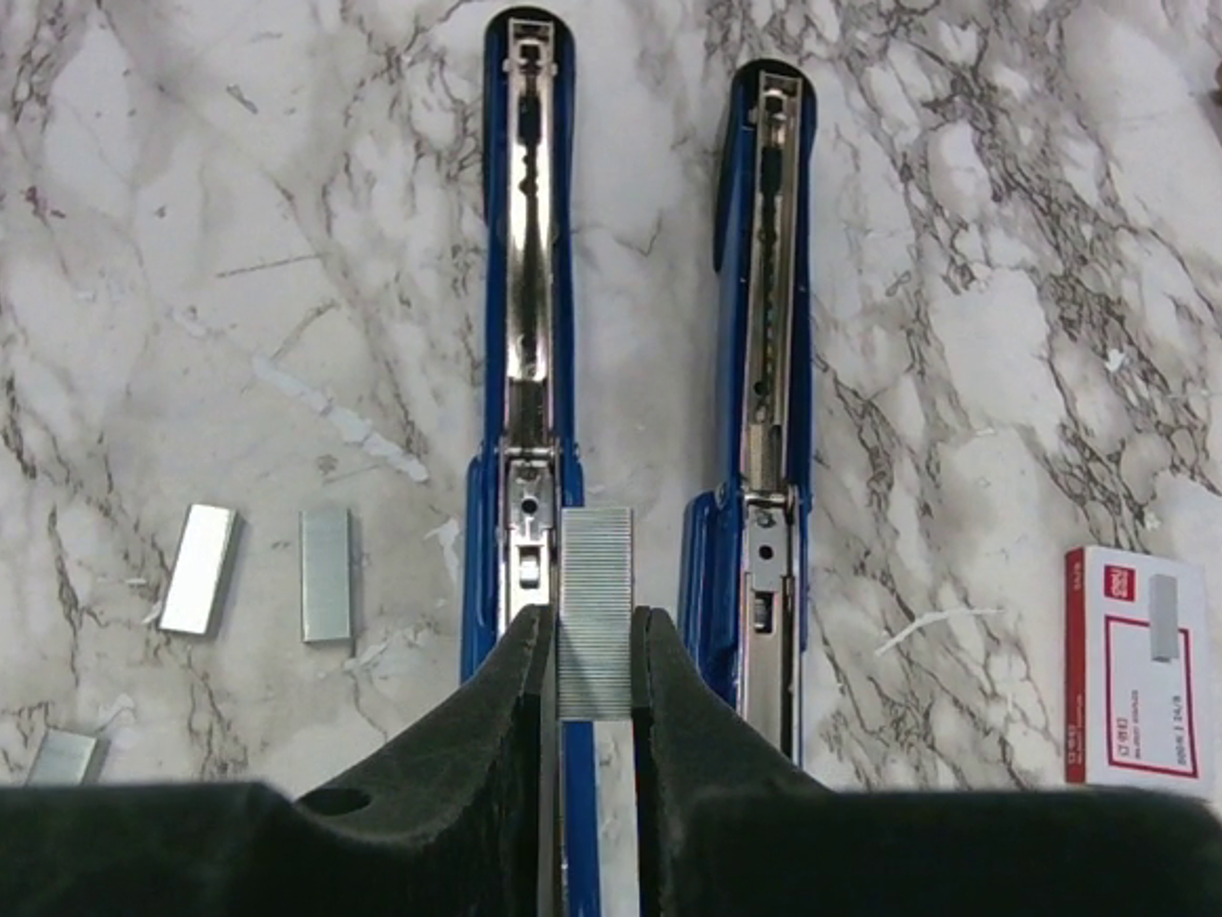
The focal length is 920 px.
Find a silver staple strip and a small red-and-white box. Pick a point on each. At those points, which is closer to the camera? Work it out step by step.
Silver staple strip: at (596, 526), depth ≈ 15.9 cm
Small red-and-white box: at (1134, 594), depth ≈ 26.5 cm
Comparison: 15.9 < 26.5
Answer: silver staple strip
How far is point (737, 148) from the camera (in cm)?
27.2
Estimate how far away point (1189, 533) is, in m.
0.285
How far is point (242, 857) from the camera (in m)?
0.035
